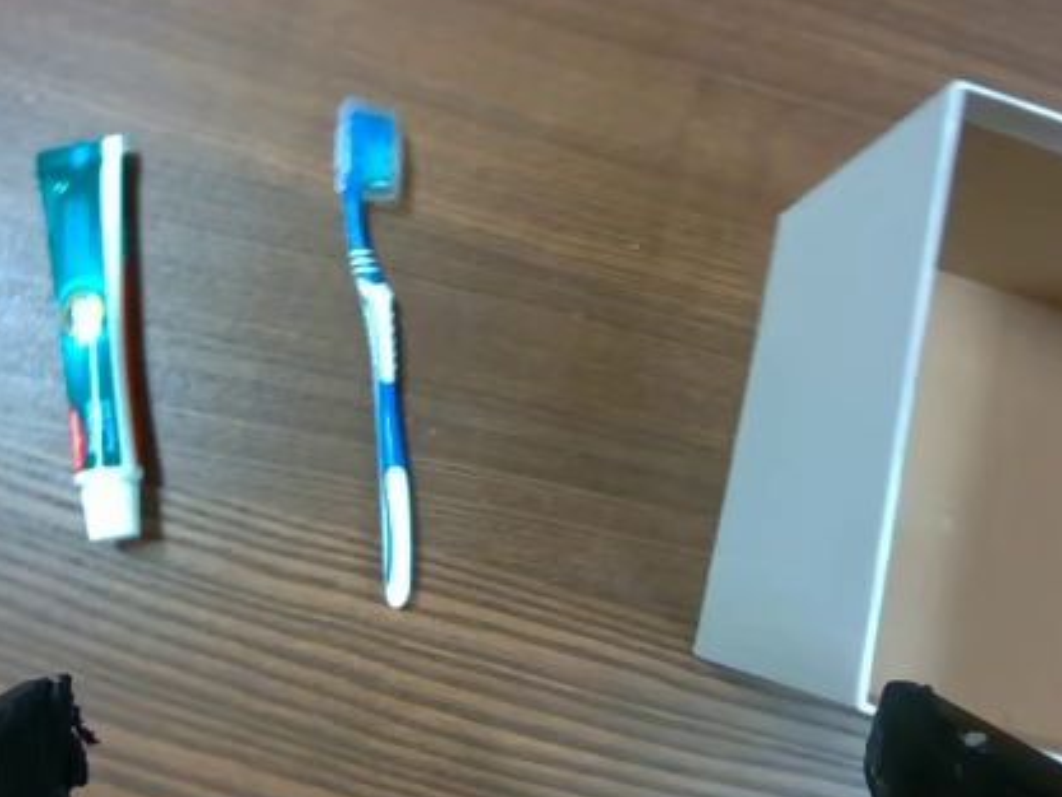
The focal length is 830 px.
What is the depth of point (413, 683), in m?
0.294
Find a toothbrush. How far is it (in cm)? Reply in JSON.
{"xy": [365, 133], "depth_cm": 31.0}
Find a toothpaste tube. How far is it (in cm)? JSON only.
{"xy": [82, 169], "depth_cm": 29.4}
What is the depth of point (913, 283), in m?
0.232
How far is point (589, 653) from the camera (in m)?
0.303
